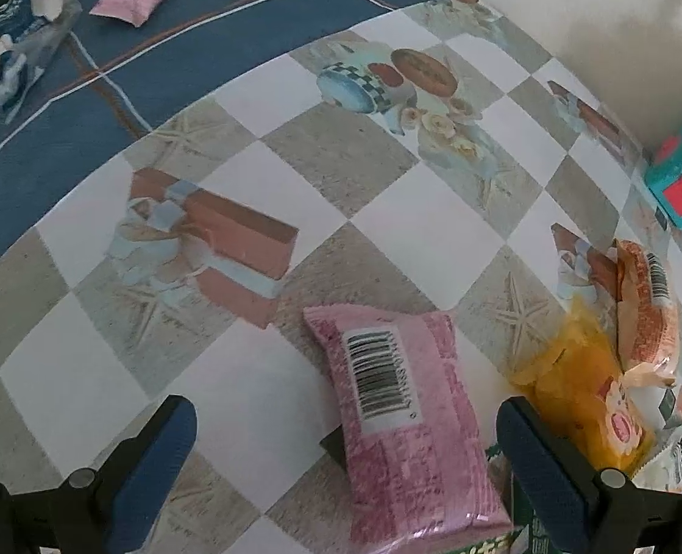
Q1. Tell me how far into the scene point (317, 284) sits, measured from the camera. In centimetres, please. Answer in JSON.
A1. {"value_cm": 16.5}

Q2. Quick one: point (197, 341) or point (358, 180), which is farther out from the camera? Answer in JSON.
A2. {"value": "point (358, 180)"}

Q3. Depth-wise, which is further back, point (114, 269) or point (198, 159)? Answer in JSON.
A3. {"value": "point (198, 159)"}

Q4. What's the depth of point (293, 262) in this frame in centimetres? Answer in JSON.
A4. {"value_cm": 16.6}

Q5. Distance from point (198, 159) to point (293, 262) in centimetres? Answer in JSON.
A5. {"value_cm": 7.5}

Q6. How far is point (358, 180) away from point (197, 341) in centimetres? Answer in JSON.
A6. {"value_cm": 11.0}

